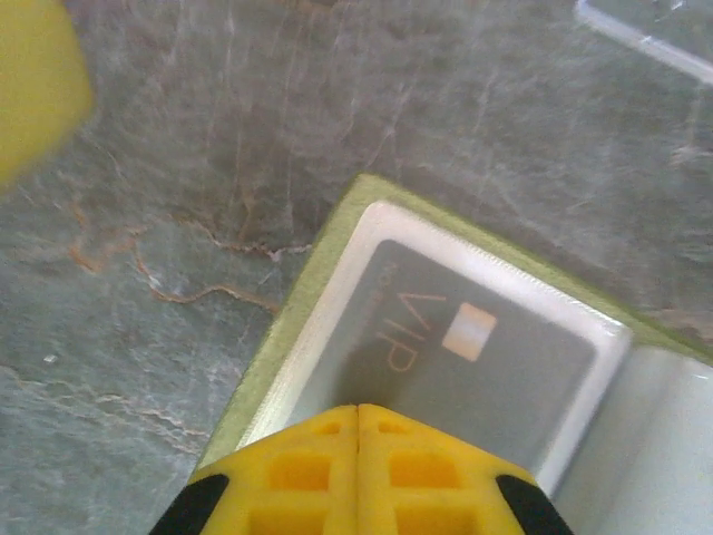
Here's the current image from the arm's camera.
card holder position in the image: (299, 292)
